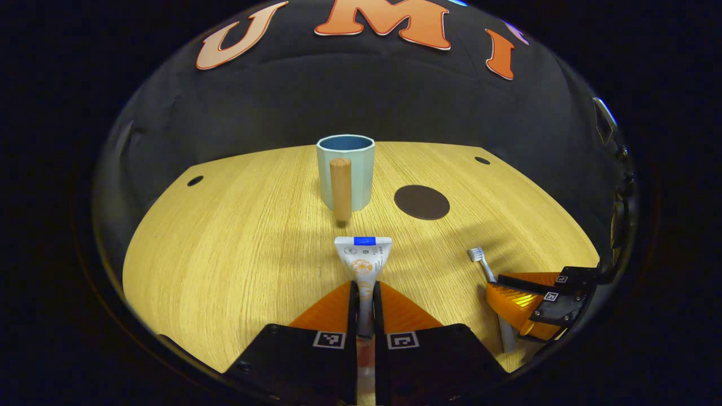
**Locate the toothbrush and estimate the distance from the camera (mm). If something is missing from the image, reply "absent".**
479,256, 211 mm

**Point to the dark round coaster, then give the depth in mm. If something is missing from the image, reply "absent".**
422,202, 312 mm

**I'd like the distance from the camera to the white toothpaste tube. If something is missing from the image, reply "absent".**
~143 mm

